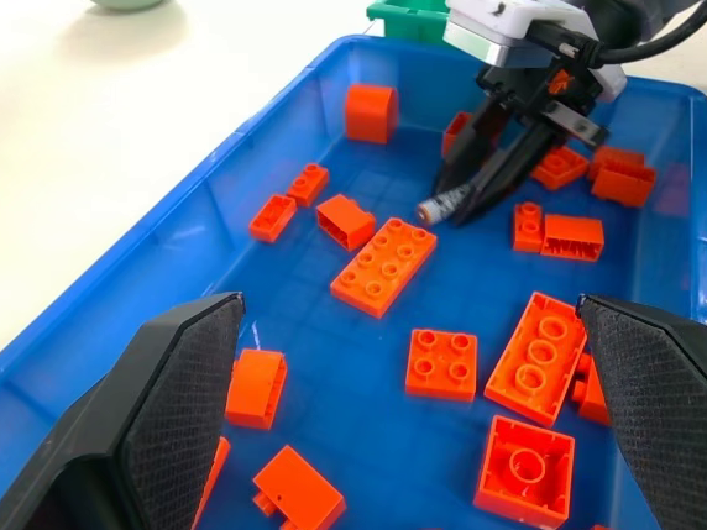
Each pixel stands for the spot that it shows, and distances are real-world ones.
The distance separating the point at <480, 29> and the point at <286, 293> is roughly 152 millimetres.
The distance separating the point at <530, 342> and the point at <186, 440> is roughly 175 millimetres.
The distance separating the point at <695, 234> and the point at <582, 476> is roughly 107 millimetres.
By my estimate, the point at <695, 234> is 192 millimetres from the camera.
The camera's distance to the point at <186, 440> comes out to 72 millimetres.
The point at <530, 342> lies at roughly 212 millimetres from the camera.
